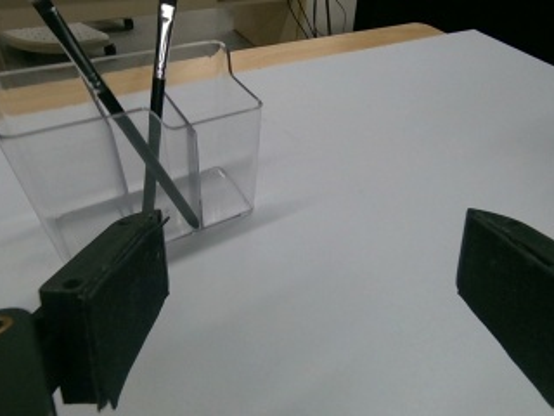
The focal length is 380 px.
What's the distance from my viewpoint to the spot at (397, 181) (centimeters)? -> Roughly 31.3 cm.
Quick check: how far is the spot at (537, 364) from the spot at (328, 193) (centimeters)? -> Roughly 22.6 cm.
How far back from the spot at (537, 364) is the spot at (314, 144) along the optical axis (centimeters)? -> Roughly 26.6 cm.
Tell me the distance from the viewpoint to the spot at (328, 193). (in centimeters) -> Roughly 29.5 cm.
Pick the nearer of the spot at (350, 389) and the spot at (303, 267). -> The spot at (350, 389).
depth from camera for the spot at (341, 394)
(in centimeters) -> Roughly 18.8 cm.
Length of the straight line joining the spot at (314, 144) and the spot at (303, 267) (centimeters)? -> Roughly 13.7 cm.
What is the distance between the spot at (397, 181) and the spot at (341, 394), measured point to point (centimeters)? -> Roughly 18.3 cm.
